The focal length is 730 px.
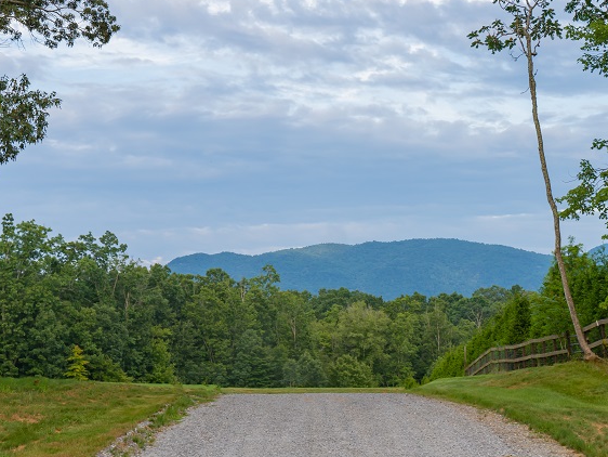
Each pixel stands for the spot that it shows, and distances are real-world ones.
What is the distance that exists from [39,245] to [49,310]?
321 inches

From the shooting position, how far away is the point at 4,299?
6393 cm

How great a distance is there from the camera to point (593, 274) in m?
30.8

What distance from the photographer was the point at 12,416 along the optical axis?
19344 mm

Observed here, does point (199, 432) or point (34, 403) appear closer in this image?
point (199, 432)

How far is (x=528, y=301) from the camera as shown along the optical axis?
3766cm

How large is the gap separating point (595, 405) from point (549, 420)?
11.5 feet

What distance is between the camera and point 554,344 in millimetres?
28588

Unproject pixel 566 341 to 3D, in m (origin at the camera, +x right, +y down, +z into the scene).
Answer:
(10.15, 4.37, 28.10)

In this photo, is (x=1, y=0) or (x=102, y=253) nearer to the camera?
(x=1, y=0)

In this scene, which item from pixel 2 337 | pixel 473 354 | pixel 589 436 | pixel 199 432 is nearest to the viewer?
pixel 589 436

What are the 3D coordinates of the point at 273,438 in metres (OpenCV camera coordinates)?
(-0.64, 4.37, 15.31)

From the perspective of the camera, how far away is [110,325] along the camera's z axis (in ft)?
238

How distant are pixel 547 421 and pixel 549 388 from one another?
7.45 metres

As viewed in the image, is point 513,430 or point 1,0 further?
point 1,0

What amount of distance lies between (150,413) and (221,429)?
327 cm

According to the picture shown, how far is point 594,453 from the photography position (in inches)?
486

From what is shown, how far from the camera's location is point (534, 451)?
522 inches

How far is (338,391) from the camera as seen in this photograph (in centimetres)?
2992

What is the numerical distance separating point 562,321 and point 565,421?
17593 mm

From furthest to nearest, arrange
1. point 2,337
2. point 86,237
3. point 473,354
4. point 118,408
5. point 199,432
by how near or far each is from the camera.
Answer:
point 86,237, point 2,337, point 473,354, point 118,408, point 199,432

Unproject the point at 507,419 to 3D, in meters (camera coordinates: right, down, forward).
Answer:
(4.86, 4.55, 17.33)

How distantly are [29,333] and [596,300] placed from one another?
4951cm
